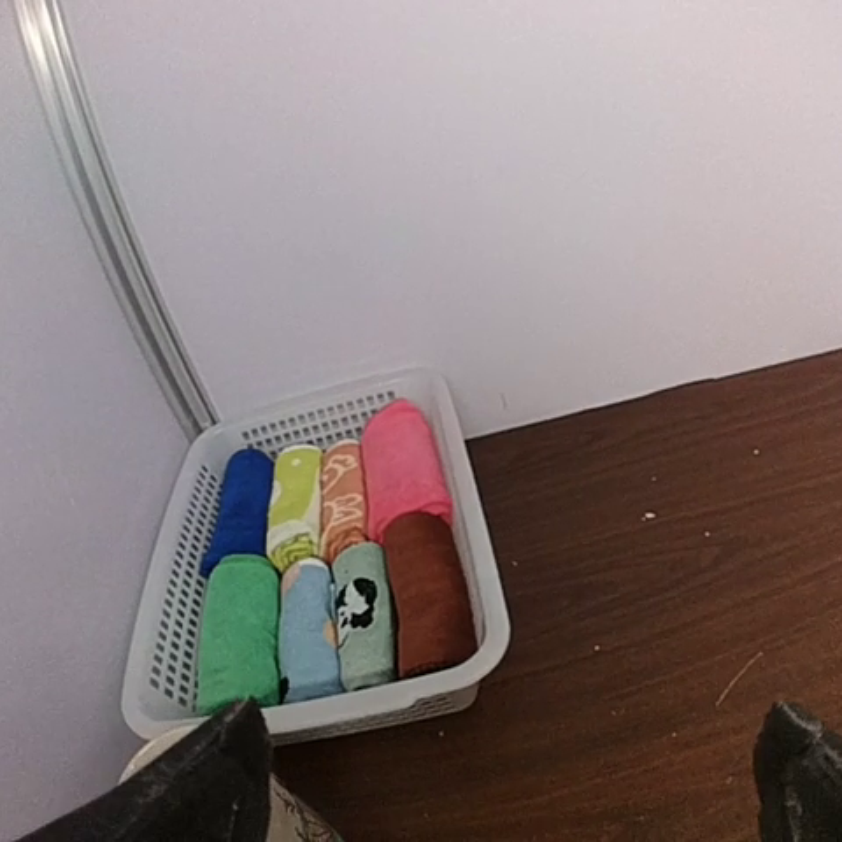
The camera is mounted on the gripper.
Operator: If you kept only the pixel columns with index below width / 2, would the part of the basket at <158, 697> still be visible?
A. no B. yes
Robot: B
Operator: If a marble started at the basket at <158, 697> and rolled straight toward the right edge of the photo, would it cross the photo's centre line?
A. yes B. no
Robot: A
